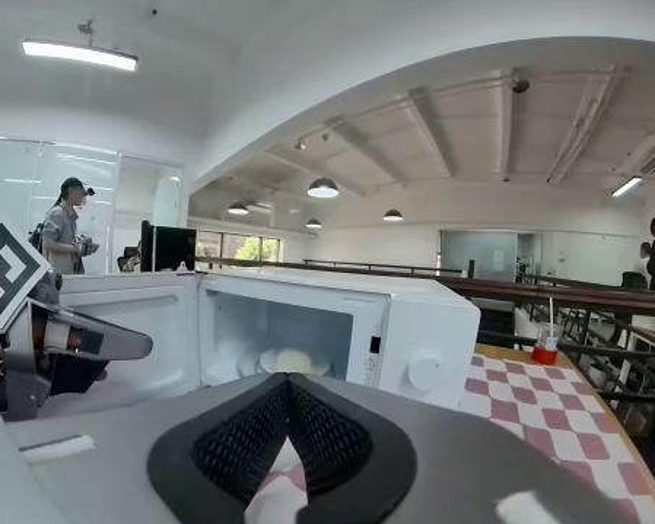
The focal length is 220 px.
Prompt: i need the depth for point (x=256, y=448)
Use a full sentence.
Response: The range from the camera to point (x=256, y=448) is 7.4 centimeters.

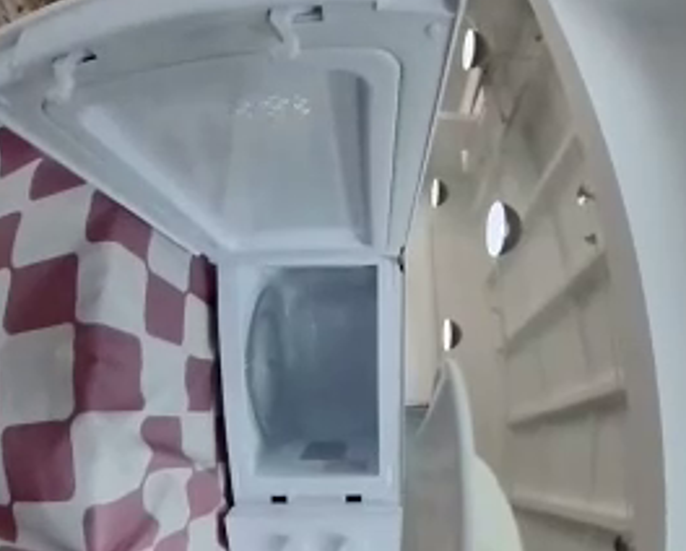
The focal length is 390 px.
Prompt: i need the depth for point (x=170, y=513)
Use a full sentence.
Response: The range from the camera to point (x=170, y=513) is 34.6 centimeters.

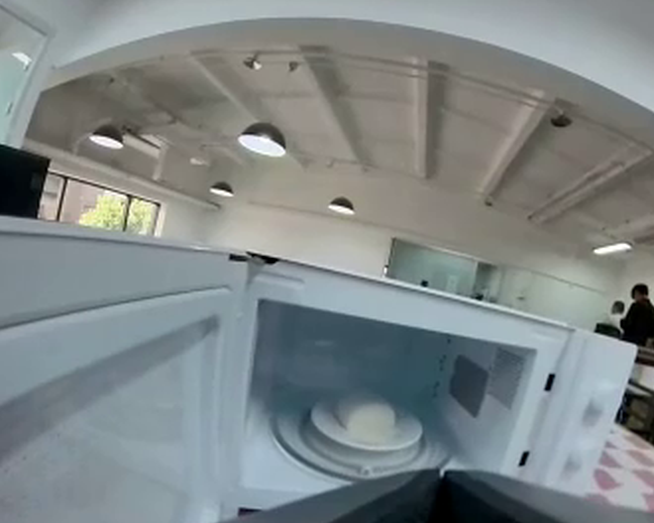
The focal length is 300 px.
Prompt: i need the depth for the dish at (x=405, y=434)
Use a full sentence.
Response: The range from the camera to the dish at (x=405, y=434) is 34.3 centimeters.

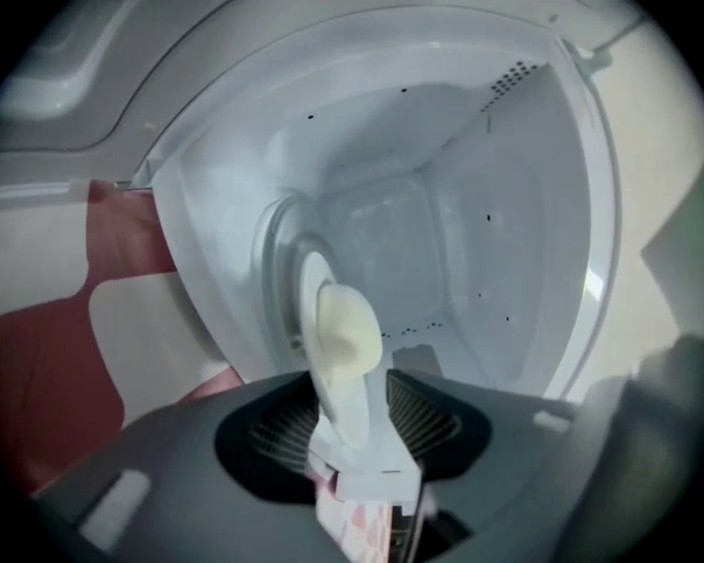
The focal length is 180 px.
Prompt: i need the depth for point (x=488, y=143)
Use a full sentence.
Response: The range from the camera to point (x=488, y=143) is 11.9 centimeters.

